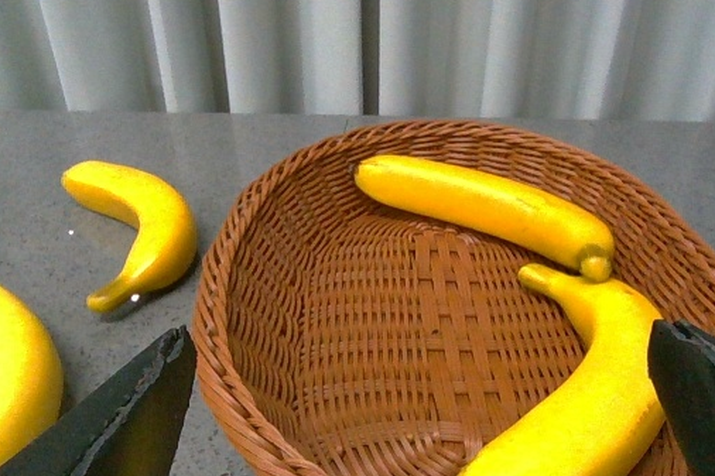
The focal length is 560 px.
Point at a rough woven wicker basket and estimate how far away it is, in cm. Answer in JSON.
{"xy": [373, 339], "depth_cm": 30.6}
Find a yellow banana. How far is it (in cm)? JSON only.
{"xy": [510, 211], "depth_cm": 36.0}
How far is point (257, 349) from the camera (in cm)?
27.1
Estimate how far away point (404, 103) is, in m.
0.644
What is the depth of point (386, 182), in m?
0.394
